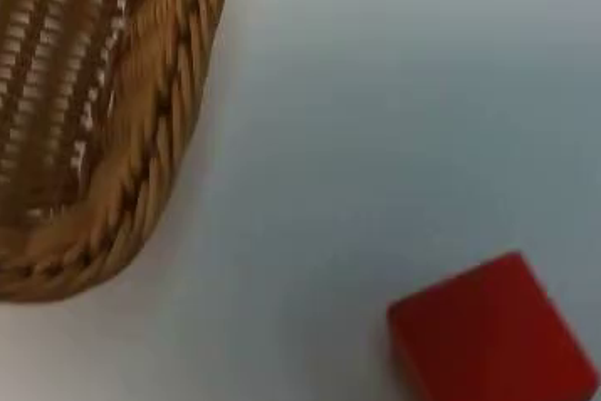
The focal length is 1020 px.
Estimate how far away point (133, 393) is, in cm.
38.8
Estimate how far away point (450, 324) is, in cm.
33.8
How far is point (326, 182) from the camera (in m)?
0.43
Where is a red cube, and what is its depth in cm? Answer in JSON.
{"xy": [497, 368], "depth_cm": 32.7}
